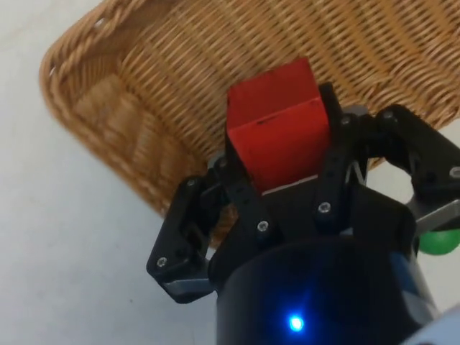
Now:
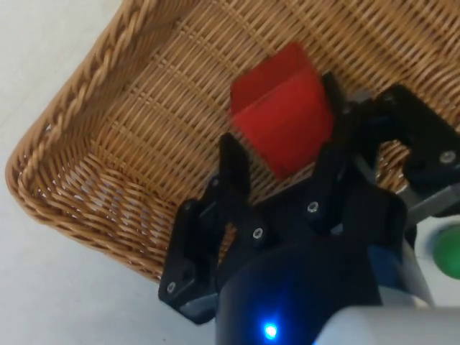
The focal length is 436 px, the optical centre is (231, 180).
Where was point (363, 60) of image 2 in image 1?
[390, 30]
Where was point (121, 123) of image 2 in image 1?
[151, 50]
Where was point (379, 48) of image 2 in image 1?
[406, 22]
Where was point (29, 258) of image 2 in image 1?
[9, 184]
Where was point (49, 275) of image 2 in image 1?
[25, 208]
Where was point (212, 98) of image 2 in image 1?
[249, 39]
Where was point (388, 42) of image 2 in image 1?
[414, 18]
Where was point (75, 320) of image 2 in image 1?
[39, 265]
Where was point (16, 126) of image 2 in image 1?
[41, 31]
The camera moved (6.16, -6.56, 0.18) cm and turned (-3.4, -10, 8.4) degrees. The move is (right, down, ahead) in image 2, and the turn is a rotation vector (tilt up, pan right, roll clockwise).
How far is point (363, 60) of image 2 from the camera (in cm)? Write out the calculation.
Match in image 1: (390, 30)
Lens distortion: small
Without the rotation = (390, 30) rotated by (3.4, 10, -8.4) degrees = (459, -43)
Disparity in y = -43 − 60 = -103 px
Pixels from centre = -43 − 180 = -223 px
Depth = (focal length × move down − pixels from centre × move ahead) ÷ disparity = (436 × (-6.56) − (-223) × 0.18) ÷ (-103) = (-2860.16 − (-40.14)) ÷ (-103) = -2820.02 ÷ (-103) = 27.4 cm
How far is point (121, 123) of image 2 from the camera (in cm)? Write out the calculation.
Match in image 1: (151, 50)
Lens distortion: small
Without the rotation = (151, 50) rotated by (3.4, 10, -8.4) degrees = (207, 32)
Disparity in y = 32 − 123 = -91 px
Pixels from centre = 32 − 180 = -148 px
Depth = (focal length × move down − pixels from centre × move ahead) ÷ disparity = (436 × (-6.56) − (-148) × 0.18) ÷ (-91) = (-2860.16 − (-26.64)) ÷ (-91) = -2833.52 ÷ (-91) = 31.1 cm
